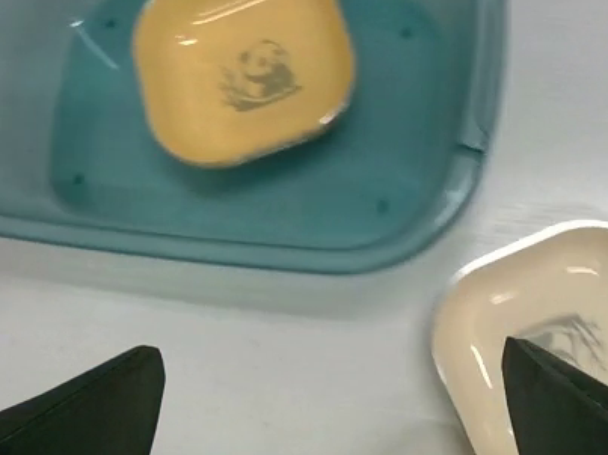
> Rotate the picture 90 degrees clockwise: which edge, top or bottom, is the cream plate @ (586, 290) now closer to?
bottom
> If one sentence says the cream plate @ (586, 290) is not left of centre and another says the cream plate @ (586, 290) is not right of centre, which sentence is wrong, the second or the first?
the second
